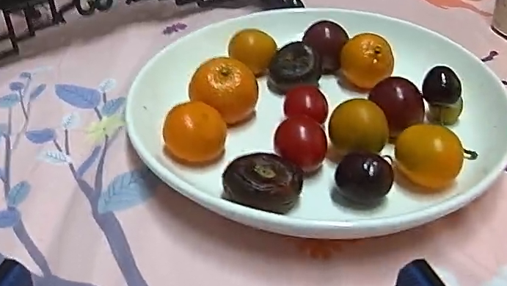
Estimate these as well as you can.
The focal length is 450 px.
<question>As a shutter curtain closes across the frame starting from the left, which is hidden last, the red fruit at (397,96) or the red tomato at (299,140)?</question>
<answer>The red fruit.</answer>
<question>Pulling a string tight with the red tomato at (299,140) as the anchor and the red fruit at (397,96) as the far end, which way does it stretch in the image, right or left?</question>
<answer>Right.</answer>
